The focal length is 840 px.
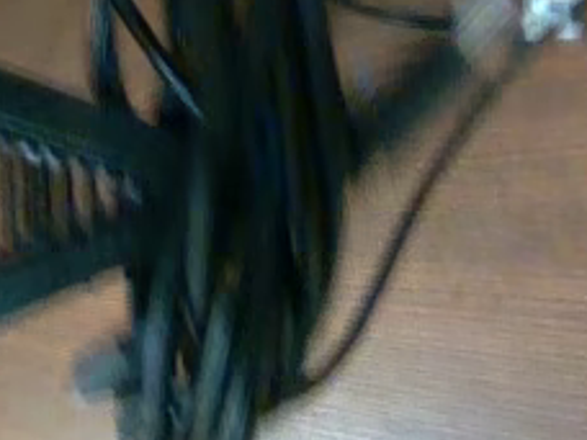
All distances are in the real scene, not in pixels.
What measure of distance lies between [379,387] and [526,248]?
0.217ft

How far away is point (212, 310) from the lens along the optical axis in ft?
0.542

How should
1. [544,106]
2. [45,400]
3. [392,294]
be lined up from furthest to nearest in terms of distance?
[45,400]
[392,294]
[544,106]

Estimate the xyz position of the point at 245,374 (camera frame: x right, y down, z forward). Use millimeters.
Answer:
(-10, 31, 169)

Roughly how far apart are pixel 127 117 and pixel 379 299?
15.1 centimetres

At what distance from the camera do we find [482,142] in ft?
0.882

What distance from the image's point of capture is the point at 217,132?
165mm

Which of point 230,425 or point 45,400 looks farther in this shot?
point 45,400

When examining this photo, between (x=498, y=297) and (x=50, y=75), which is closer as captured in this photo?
(x=498, y=297)

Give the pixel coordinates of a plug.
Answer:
(544, 9)

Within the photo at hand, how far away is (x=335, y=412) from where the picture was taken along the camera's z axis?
0.980 feet

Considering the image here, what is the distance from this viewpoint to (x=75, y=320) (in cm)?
41.4

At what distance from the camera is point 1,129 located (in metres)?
0.147

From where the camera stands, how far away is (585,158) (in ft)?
0.815

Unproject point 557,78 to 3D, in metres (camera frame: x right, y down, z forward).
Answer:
(0.070, -0.038, 0.256)

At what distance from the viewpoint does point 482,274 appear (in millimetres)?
266

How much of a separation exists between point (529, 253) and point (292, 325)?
0.103 meters

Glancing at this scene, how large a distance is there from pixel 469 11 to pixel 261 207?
0.135 metres
